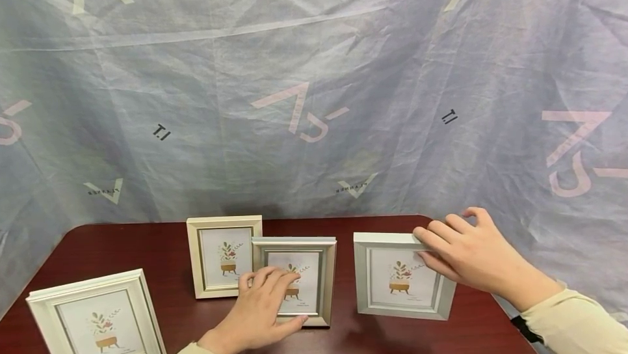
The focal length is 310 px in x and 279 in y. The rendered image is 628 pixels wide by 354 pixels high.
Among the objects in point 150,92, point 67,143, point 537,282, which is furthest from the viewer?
point 67,143

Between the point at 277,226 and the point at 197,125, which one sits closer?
the point at 197,125

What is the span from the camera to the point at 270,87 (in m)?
0.572

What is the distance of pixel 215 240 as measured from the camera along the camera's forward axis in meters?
0.585

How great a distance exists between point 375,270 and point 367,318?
200 mm

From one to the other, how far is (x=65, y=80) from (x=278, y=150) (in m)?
0.423

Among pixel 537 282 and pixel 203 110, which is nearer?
pixel 537 282

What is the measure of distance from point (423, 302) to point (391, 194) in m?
0.409

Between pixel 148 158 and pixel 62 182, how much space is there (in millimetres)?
253

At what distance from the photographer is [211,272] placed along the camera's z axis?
60.2 cm

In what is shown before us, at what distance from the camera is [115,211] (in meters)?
0.770

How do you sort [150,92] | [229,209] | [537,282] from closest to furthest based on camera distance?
[537,282]
[150,92]
[229,209]

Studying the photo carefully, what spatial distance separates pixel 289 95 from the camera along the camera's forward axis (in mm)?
584

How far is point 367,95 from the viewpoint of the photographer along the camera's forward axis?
0.641 meters

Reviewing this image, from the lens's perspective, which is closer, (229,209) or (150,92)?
(150,92)

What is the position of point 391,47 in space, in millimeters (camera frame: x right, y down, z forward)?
(135, -255, 578)

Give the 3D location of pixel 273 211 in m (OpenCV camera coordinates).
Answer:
(-0.111, 0.104, 0.832)

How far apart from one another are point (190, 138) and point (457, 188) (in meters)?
0.670

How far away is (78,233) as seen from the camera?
740 millimetres

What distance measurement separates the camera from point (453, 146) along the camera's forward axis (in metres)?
0.780

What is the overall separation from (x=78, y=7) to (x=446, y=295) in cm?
75.1

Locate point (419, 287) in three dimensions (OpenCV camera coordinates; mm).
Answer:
(162, 190, 491)

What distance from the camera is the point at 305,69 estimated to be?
56.5 centimetres
